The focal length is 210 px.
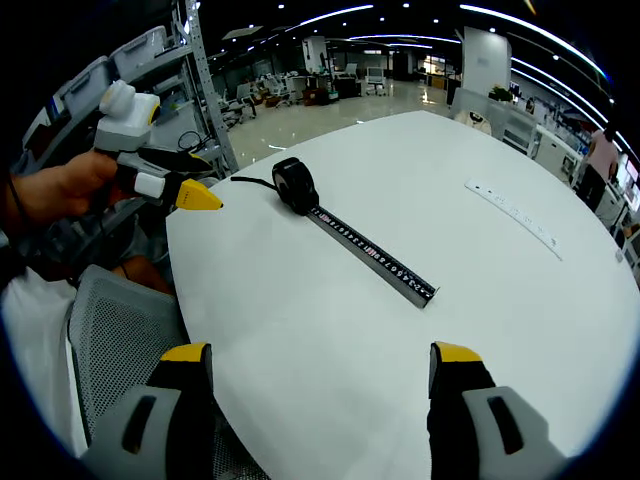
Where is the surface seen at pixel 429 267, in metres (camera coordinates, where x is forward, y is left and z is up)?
(0.266, -0.145, -0.030)

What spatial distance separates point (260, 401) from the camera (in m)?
0.177

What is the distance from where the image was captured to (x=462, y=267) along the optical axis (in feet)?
0.847

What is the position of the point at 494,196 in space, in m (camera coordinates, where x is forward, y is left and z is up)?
(0.355, -0.385, 0.112)

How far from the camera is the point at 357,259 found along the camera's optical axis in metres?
0.290

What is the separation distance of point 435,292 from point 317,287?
14.8 cm

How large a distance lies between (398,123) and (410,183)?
1.419ft

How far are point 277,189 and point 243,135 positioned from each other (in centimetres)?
358.1

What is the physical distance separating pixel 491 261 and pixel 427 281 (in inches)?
5.05

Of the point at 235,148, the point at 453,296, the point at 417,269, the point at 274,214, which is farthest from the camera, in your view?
the point at 235,148

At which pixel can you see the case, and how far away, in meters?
(294, 182), 0.322 meters

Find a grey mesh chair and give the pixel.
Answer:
[121,340]

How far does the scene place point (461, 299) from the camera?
0.751 ft

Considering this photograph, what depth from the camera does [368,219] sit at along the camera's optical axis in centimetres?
33.8

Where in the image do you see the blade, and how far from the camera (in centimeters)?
(369, 256), 27.5 centimeters

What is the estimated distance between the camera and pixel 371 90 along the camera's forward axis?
430.7cm

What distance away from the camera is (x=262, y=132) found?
3083mm

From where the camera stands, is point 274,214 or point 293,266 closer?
point 293,266

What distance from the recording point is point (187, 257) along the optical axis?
32.9 centimetres

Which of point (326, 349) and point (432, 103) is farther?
point (432, 103)
